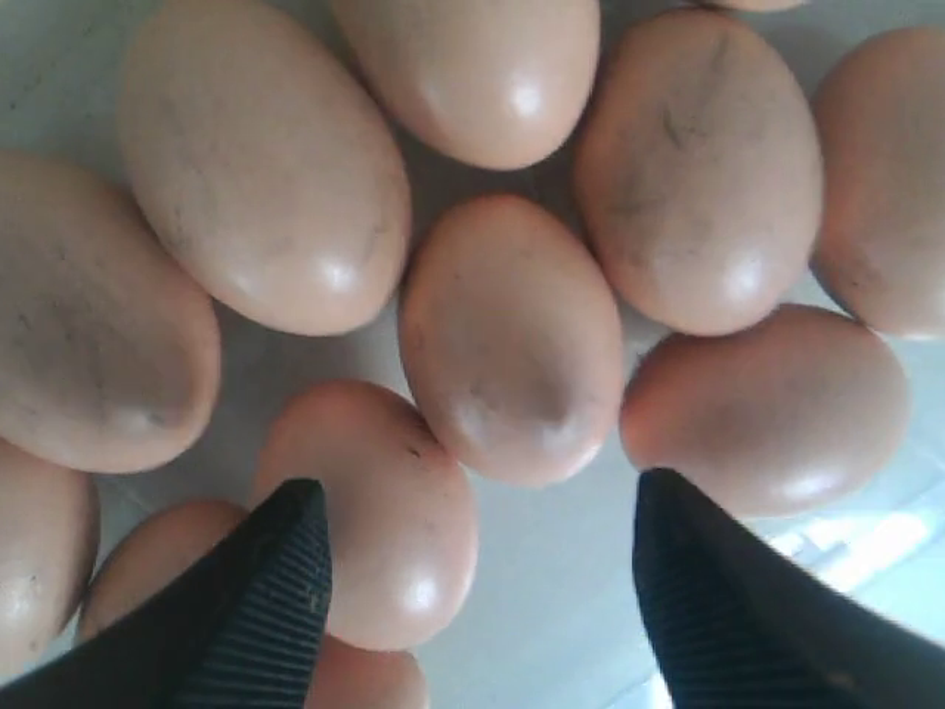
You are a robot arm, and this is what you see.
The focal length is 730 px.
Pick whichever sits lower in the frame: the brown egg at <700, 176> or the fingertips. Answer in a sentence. In the frame, the fingertips appear lower than the brown egg at <700, 176>.
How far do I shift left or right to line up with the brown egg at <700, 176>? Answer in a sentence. To line the gripper up with the brown egg at <700, 176>, it needs to move 36 millimetres to the right.
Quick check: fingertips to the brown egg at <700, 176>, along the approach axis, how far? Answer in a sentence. The along-axis distance from the fingertips to the brown egg at <700, 176> works out to 18 millimetres.
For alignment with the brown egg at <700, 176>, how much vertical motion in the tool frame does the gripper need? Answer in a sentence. In gripper coordinates, the vertical delta from the gripper's pointing axis to the brown egg at <700, 176> is 55 millimetres up.
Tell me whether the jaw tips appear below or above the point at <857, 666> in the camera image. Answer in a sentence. The jaw tips appear above the point at <857, 666> in the camera image.
